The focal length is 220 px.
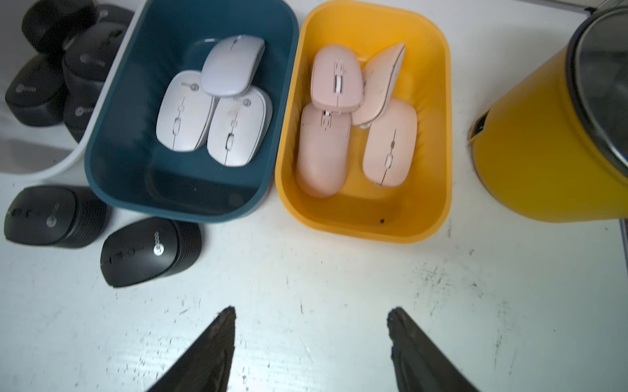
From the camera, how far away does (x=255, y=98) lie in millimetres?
251

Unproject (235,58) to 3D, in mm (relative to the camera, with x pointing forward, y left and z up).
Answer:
(242, 84, 139)

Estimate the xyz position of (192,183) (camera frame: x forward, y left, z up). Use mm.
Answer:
(255, 139, 11)

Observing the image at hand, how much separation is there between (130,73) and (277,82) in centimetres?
15.5

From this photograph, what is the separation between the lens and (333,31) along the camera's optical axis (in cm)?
27.1

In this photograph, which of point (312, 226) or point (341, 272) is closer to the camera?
point (312, 226)

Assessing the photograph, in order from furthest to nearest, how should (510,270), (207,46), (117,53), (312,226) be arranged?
(207,46)
(510,270)
(117,53)
(312,226)

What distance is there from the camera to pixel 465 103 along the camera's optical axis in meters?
0.305

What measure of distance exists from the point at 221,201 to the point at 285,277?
0.108 m

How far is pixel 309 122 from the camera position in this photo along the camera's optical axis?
245 millimetres

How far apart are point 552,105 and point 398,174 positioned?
0.437 feet

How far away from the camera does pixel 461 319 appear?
24.3cm

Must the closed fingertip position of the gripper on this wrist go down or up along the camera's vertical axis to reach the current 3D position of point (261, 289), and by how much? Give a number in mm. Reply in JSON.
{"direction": "down", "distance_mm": 46}

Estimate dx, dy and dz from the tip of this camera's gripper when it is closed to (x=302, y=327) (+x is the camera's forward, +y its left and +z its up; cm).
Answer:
(13.7, 1.1, -8.1)

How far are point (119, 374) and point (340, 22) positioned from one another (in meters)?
0.422

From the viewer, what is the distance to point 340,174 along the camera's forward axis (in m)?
0.245

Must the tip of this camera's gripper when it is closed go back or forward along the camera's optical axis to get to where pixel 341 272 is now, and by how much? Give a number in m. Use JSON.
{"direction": "forward", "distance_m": 0.151}

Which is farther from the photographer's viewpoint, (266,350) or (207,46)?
(207,46)

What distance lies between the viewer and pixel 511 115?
22.9 centimetres

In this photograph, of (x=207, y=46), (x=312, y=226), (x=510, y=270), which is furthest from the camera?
(x=207, y=46)

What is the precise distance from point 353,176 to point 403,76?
15.3cm

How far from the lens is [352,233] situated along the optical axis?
0.625 ft

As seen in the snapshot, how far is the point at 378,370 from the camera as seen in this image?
0.744 ft

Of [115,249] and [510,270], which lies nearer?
[115,249]

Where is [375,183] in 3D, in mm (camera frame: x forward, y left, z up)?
(261, -75, 11)

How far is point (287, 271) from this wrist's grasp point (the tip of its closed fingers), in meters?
0.153

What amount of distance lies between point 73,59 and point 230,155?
170mm
